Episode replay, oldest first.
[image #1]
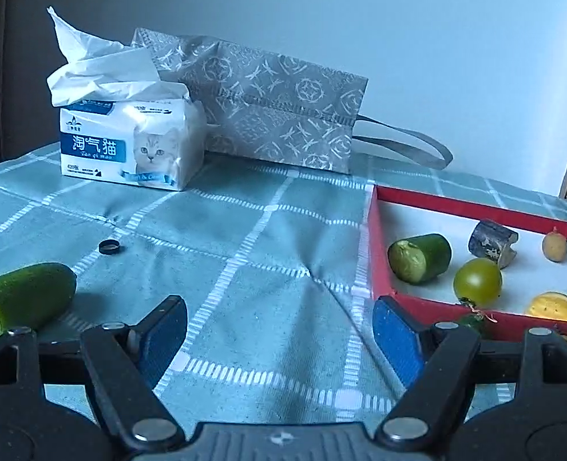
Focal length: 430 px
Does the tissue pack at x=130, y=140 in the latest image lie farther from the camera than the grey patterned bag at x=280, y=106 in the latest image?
Nope.
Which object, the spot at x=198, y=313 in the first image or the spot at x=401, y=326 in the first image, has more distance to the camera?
The spot at x=198, y=313 in the first image.
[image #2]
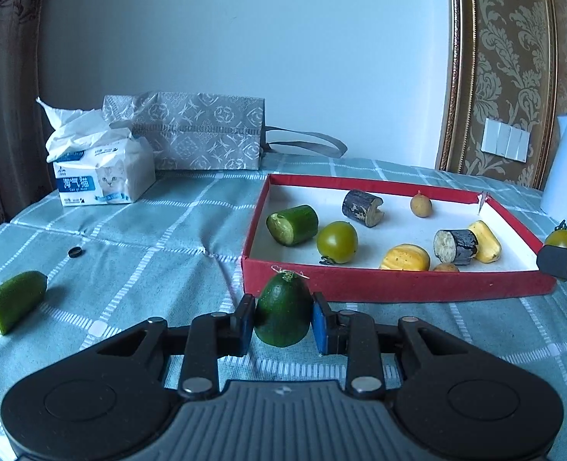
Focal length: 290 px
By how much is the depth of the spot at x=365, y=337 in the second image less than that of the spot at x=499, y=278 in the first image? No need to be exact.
18 centimeters.
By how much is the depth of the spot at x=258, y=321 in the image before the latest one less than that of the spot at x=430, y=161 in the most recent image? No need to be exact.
41 centimeters.
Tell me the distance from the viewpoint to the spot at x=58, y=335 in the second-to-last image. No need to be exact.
20 centimeters.
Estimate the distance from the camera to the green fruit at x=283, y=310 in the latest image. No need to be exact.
13 centimeters.
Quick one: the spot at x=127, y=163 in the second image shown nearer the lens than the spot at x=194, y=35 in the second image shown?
Yep.
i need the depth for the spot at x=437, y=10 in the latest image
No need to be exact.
49 centimeters.
